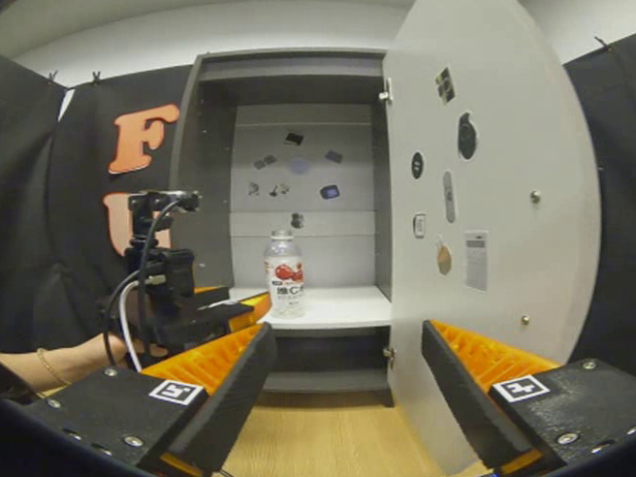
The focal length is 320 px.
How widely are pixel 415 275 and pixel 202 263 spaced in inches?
16.81

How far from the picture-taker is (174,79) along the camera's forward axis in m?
0.98

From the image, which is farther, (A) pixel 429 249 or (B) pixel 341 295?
(B) pixel 341 295

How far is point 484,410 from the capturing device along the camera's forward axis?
6.7 cm

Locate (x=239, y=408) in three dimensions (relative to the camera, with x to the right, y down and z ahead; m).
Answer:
(-0.029, 0.071, 0.094)

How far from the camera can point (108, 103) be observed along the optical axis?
93.4cm

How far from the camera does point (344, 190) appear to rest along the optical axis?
83.0cm

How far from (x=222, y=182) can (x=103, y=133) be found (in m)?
0.72

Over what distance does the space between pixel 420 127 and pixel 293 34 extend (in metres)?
1.47

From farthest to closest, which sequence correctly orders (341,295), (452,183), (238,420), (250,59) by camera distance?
(341,295), (250,59), (452,183), (238,420)

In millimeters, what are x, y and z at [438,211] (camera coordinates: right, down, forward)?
(135, -32, 325)

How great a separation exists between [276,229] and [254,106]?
1.315 feet

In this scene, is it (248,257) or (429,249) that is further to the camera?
(248,257)

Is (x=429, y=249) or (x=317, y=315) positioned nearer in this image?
(x=429, y=249)

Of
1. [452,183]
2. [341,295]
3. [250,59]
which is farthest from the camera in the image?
[341,295]

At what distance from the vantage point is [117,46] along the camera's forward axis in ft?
3.76

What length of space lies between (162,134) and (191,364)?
1128 millimetres

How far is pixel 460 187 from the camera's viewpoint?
0.27 m

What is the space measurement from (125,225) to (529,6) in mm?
2719

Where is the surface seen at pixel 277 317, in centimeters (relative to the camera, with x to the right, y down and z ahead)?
(-8.0, 17.6, 58.4)

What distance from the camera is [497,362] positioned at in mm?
94

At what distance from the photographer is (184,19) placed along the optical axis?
47.81 inches

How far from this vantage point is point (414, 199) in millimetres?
401
